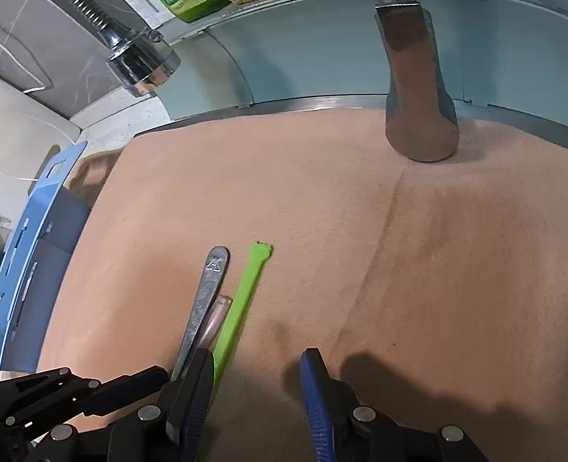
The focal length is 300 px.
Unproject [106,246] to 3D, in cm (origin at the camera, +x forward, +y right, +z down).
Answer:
(26.8, -18.1, 1.0)

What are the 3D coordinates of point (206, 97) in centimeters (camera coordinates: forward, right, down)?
(32.8, -8.8, -16.4)

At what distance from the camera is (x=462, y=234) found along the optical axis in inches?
5.55

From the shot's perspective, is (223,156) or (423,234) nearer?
(423,234)

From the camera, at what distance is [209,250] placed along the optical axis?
203 millimetres

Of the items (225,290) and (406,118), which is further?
(225,290)

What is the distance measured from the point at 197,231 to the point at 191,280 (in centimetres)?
3.9

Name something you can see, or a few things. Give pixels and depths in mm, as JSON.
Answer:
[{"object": "tray", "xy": [32, 282], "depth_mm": 260}]

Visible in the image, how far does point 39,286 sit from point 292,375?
32.8cm

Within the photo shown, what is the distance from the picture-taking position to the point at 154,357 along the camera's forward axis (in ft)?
0.595

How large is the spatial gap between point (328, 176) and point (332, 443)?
0.516 feet

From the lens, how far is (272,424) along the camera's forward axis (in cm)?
13.3

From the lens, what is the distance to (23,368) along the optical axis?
238 millimetres

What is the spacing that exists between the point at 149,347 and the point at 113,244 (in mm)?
128

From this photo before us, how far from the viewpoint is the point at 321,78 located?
262 mm

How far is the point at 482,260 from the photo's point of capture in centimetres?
13.0

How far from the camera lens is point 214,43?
0.249 meters

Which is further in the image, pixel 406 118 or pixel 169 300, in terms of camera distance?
pixel 169 300
